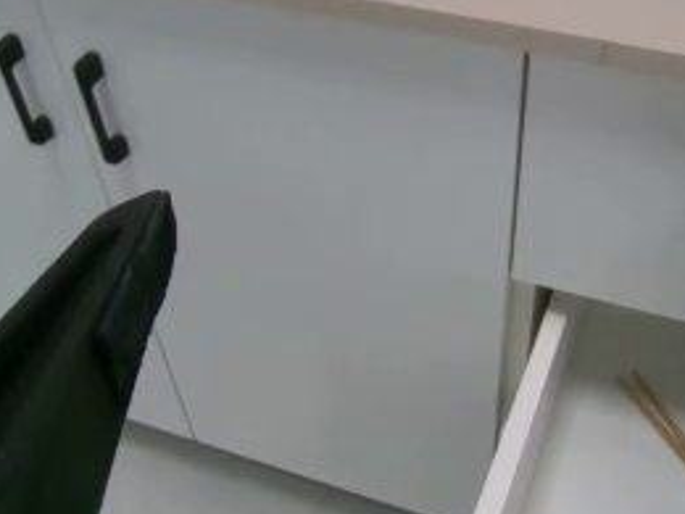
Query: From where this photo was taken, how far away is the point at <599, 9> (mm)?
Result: About 522 mm from the camera.
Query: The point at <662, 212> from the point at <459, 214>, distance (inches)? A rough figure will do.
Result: Estimated: 6 in.
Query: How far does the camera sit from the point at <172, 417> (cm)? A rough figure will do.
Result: 105 cm.
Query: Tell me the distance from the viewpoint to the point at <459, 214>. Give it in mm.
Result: Depth: 654 mm.
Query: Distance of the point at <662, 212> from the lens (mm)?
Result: It's roughly 577 mm from the lens.
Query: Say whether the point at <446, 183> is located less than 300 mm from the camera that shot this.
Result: No
